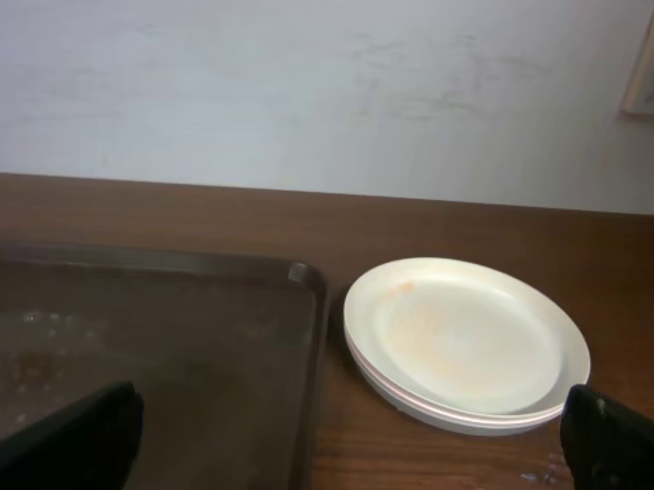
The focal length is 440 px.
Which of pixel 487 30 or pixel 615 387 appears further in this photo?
pixel 487 30

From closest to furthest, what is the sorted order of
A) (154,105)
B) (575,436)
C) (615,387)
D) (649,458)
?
(649,458), (575,436), (615,387), (154,105)

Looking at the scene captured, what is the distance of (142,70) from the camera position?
0.563 meters

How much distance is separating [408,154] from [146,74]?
351 mm

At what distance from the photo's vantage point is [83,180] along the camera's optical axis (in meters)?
0.636

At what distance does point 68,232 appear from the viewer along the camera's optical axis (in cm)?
50.3

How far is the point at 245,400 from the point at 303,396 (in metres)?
0.039

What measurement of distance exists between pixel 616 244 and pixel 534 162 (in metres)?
0.148

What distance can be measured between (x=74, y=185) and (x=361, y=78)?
1.354 feet

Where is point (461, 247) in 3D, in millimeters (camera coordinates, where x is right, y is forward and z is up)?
(157, 507, -2)

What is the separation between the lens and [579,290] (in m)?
0.436

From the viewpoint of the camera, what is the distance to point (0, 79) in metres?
0.580

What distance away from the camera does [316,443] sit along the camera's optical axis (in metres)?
0.281

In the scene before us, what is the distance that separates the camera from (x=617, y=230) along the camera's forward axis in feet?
1.855

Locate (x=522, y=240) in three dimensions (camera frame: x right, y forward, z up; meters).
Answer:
(0.239, 0.527, 0.006)

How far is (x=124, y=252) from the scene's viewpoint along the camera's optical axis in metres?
0.446

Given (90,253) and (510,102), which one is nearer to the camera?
(90,253)
